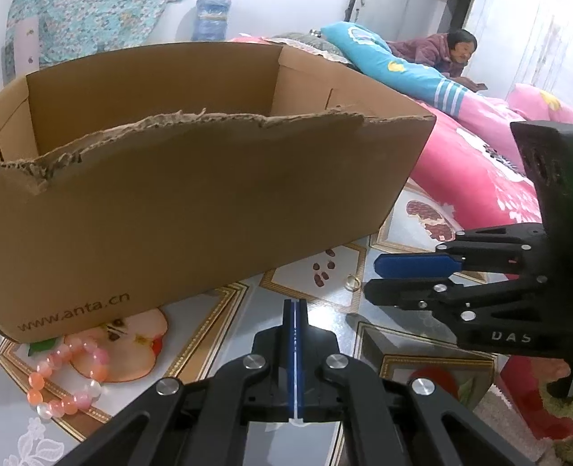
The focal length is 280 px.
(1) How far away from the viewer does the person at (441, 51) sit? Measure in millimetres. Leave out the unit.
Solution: 1154
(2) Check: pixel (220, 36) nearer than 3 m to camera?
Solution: yes
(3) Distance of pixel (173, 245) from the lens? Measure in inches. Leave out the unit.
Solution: 4.6
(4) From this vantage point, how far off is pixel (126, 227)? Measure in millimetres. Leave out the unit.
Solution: 95
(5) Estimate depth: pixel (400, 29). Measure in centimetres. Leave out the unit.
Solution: 225.5
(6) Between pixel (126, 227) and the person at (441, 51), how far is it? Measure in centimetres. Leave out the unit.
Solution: 177.3
